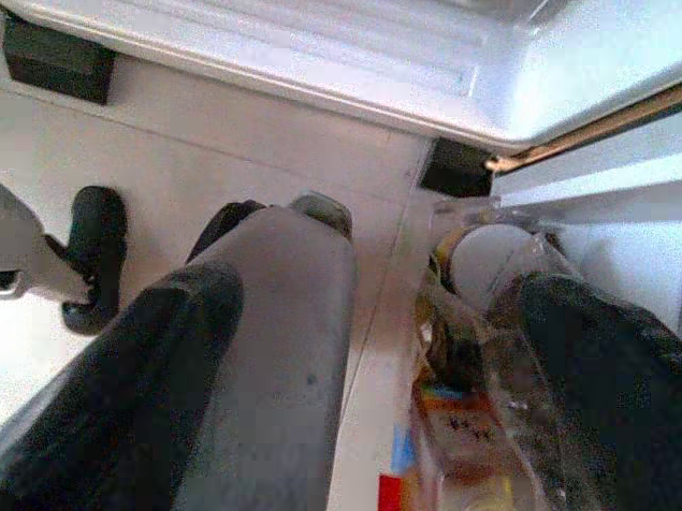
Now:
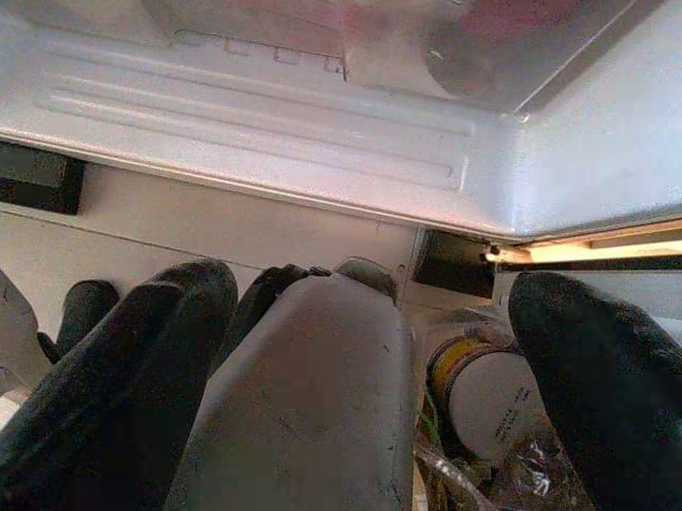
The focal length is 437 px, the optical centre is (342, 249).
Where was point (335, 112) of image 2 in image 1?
[360, 12]
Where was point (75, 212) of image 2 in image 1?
[104, 100]
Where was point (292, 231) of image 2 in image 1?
[308, 133]
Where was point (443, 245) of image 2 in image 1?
[447, 153]
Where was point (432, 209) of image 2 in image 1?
[440, 112]
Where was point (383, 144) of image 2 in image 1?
[402, 47]
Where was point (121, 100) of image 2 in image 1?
out of view
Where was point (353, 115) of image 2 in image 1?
[377, 16]
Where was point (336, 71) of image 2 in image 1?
out of view
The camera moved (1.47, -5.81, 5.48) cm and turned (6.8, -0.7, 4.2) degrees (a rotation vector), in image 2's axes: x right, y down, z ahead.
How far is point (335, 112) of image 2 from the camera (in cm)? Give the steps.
In image 1: (360, 12)
Lens distortion: small
Corrected for the turn = (360, 12) rotated by (-6.8, 0.7, -4.2) degrees = (350, 74)
Disparity in y = 74 - 112 = -38 px
Pixels from centre = 74 - 249 = -175 px
Depth = (focal length × move down - pixels from centre × move ahead) / disparity = (437 × (-5.81) - (-175) × 5.48) / (-38) = (-2538.97 - (-959)) / (-38) = -1579.97 / (-38) = 41.6 cm
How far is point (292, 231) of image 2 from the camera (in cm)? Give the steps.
In image 1: (308, 133)
Lens distortion: small
Corrected for the turn = (308, 133) rotated by (-6.8, 0.7, -4.2) degrees = (308, 190)
Disparity in y = 190 - 231 = -41 px
Pixels from centre = 190 - 249 = -59 px
Depth = (focal length × move down - pixels from centre × move ahead) / disparity = (437 × (-5.81) - (-59) × 5.48) / (-41) = (-2538.97 - (-323.32)) / (-41) = -2215.65 / (-41) = 54.0 cm
